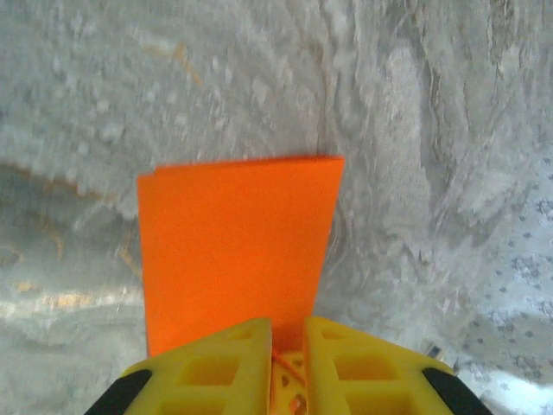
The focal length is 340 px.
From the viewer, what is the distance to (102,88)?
0.312 feet

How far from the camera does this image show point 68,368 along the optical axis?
11.6 centimetres

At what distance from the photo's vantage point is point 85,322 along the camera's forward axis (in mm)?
115

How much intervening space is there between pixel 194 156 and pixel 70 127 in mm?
40

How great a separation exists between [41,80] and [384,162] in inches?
7.08

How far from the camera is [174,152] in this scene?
0.382 ft

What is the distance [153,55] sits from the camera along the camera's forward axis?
0.101 metres

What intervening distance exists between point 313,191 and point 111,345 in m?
0.107

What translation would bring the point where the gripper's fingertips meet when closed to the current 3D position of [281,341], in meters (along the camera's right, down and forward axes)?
(-0.001, 0.043, 0.104)

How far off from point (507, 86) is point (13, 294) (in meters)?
0.399

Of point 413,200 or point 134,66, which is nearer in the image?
point 134,66

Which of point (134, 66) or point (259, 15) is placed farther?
point (259, 15)

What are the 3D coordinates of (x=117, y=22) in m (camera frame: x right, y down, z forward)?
(-0.045, -0.051, 0.092)

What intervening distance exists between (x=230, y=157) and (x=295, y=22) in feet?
0.193

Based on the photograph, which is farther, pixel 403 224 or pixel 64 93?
pixel 403 224

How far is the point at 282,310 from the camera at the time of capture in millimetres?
188

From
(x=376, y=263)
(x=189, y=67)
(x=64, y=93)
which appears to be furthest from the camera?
(x=376, y=263)

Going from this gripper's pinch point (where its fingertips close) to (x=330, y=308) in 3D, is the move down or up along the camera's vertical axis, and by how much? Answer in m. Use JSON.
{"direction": "down", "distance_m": 0.033}

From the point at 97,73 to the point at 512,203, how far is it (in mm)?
587

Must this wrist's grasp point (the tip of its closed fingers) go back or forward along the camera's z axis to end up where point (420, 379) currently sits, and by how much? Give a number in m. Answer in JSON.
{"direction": "back", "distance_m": 0.034}

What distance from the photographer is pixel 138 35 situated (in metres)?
0.097

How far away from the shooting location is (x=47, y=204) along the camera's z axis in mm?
95

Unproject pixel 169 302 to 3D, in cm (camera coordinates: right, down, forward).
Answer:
(-4.5, 3.8, 13.6)

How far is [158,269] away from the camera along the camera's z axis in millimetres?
127

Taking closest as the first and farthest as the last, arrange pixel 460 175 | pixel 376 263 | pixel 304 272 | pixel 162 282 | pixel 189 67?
pixel 189 67 → pixel 162 282 → pixel 304 272 → pixel 376 263 → pixel 460 175

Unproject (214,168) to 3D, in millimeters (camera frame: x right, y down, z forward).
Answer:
(-25, -15, 128)

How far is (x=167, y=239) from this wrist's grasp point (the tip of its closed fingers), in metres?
0.058
